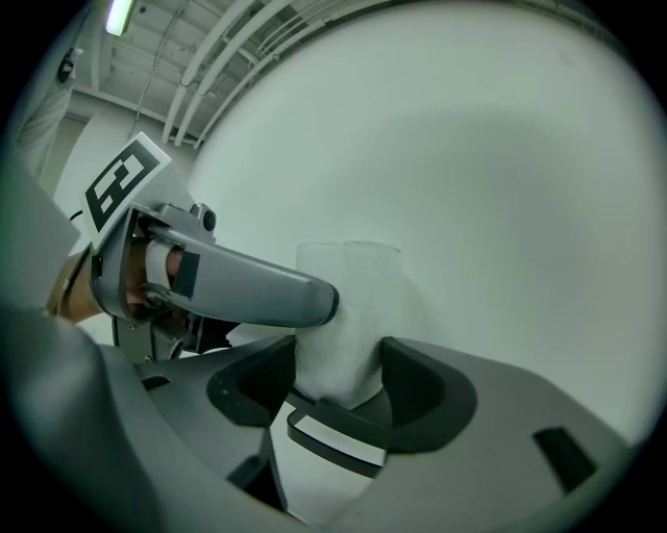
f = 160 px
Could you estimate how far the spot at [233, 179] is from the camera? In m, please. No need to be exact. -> Its depth is about 0.45 metres.
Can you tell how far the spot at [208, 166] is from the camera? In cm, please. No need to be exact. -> I'd estimate 72 centimetres.
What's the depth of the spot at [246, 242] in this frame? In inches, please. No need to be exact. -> That's 14 inches.
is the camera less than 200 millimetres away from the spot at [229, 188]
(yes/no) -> No
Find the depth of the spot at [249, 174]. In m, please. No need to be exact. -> 0.40 metres.
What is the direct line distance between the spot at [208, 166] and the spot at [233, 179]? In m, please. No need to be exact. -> About 0.59 metres, straight-line.
